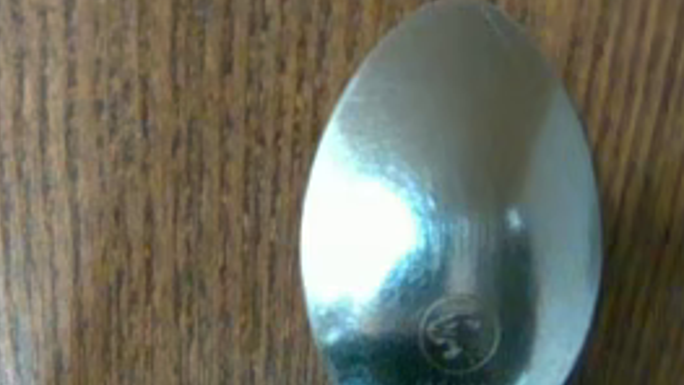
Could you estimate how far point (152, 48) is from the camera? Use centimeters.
about 7.9 centimeters
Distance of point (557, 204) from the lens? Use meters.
about 0.080 meters
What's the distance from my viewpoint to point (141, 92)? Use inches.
about 3.1 inches
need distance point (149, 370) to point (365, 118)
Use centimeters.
about 3.7 centimeters
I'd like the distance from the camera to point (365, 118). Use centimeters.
about 7.7 centimeters
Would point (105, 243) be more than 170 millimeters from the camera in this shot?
no
